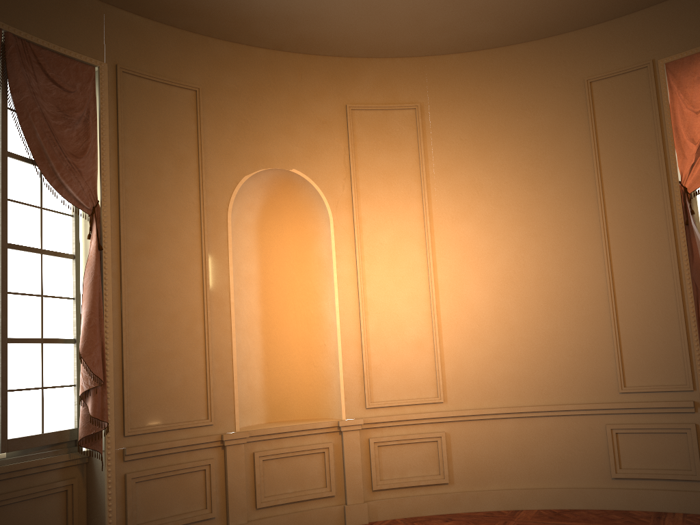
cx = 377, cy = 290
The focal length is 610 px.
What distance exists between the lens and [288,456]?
5.11 metres

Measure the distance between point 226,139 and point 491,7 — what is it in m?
2.51

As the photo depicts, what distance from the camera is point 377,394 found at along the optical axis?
17.8ft

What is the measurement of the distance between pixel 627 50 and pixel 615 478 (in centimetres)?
372

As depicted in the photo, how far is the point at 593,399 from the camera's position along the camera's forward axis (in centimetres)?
526

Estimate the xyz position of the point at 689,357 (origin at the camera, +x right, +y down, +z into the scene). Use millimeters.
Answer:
(2533, 542, 4931)

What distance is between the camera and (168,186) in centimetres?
485

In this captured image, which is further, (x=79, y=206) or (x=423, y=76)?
(x=423, y=76)

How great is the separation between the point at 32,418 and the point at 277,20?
3.59 m

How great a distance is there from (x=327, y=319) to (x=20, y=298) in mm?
2464

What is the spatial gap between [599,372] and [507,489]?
131 cm

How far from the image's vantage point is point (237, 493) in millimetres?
4814

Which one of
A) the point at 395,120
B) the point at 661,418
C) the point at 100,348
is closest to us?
the point at 100,348

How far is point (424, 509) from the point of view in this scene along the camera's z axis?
533cm

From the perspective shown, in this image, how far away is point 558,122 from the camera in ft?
18.2

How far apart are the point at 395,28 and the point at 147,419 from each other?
151 inches

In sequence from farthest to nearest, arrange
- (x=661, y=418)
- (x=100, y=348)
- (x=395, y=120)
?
(x=395, y=120) > (x=661, y=418) > (x=100, y=348)

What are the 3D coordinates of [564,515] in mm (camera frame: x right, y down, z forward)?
(1558, 1872, 5053)

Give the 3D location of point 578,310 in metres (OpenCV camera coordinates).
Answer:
(1.78, 0.17, 5.36)

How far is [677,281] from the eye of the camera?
5.00 m

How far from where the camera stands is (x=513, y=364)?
5.47m

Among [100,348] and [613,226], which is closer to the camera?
[100,348]

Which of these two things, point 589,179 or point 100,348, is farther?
point 589,179
